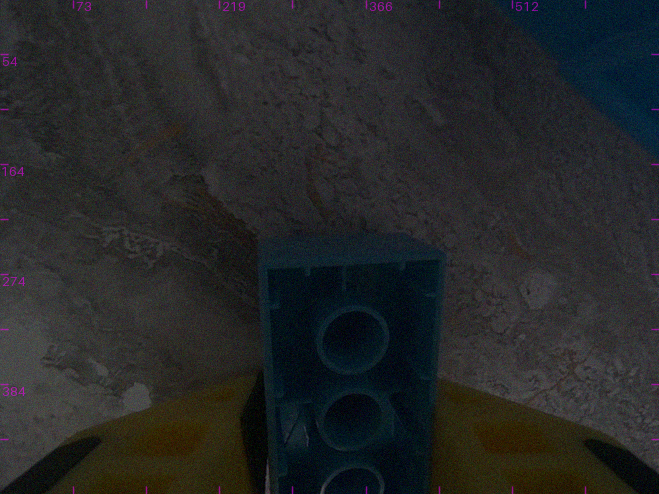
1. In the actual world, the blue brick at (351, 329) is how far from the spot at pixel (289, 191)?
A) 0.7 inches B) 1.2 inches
B) 1.2 inches
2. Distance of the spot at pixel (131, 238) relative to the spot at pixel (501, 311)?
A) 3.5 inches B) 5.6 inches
A) 3.5 inches
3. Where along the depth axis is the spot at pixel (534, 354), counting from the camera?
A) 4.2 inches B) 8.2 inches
A) 4.2 inches
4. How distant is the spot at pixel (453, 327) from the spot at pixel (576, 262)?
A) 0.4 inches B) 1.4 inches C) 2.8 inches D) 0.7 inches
B) 1.4 inches
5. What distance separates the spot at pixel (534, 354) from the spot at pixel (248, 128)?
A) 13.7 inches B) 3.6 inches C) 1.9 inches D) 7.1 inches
B) 3.6 inches
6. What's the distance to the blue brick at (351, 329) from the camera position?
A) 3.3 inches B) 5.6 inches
A) 3.3 inches
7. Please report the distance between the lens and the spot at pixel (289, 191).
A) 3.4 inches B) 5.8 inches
A) 3.4 inches
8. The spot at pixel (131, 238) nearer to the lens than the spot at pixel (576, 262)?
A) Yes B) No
A) Yes
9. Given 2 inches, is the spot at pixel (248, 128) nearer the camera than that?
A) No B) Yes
A) No
